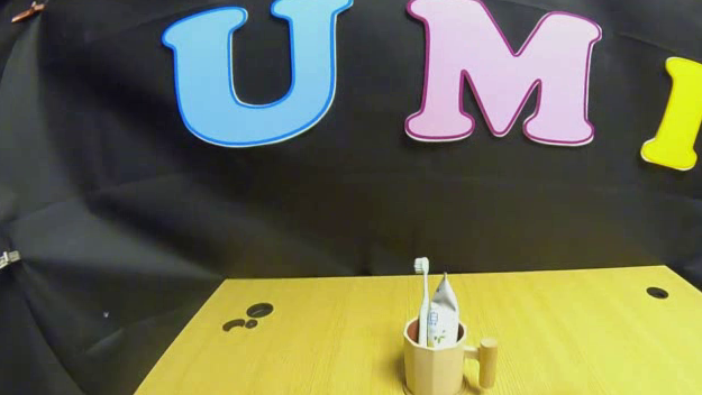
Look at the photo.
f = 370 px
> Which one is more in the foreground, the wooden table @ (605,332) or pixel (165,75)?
The wooden table @ (605,332).
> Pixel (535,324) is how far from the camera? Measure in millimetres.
~518 mm.
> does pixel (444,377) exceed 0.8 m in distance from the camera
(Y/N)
N.
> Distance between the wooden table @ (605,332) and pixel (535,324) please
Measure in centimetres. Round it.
~13 cm.
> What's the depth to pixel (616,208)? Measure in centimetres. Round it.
~63 cm.
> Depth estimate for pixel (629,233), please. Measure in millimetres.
~641 mm.
